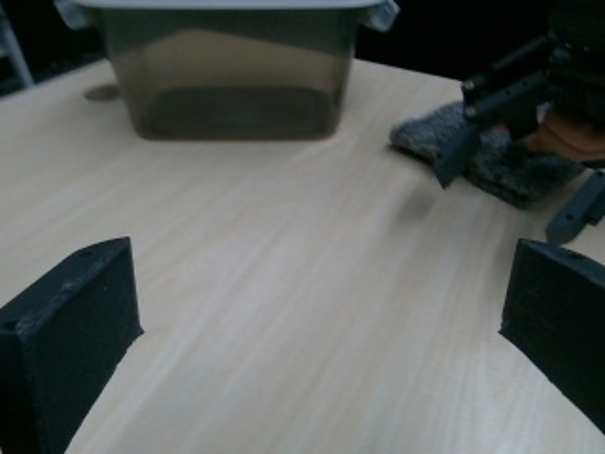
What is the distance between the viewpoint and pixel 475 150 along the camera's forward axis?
27.0 cm

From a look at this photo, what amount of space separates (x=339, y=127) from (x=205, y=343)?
265 mm

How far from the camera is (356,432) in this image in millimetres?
190

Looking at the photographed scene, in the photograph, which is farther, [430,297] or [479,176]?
[479,176]

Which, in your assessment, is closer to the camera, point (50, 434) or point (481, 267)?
point (50, 434)

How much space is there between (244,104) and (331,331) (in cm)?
21.9

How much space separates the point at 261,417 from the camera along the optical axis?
193mm

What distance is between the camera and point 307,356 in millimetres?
218

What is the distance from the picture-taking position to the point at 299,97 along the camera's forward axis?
0.355 m

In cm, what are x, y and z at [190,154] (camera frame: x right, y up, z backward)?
(-10.1, 6.5, -36.3)

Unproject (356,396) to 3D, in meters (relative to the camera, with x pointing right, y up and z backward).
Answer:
(0.026, -0.084, -0.203)

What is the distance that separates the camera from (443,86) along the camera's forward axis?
0.499 metres

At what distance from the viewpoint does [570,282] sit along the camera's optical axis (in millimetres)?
81

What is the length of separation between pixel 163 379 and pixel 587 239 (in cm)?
29.6

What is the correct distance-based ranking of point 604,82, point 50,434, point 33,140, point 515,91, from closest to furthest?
1. point 50,434
2. point 604,82
3. point 515,91
4. point 33,140

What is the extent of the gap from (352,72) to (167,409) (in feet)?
1.481

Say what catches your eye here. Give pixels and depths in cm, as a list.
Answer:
- lidded box (233, 86): 34.3 cm
- cloth (496, 161): 33.2 cm

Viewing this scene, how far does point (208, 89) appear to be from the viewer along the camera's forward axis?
34.5 cm
